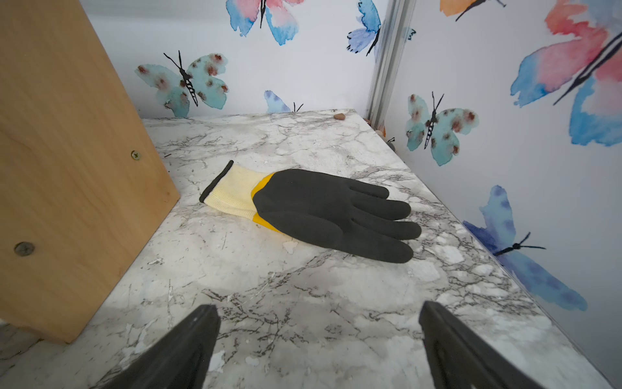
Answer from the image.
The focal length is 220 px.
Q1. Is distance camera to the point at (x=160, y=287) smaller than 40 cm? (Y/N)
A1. Y.

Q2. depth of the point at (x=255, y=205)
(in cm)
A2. Close to 24.1 cm.

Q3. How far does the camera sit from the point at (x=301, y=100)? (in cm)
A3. Looks like 47.1 cm.

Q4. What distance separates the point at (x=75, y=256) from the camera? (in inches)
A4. I'd say 6.1 in.

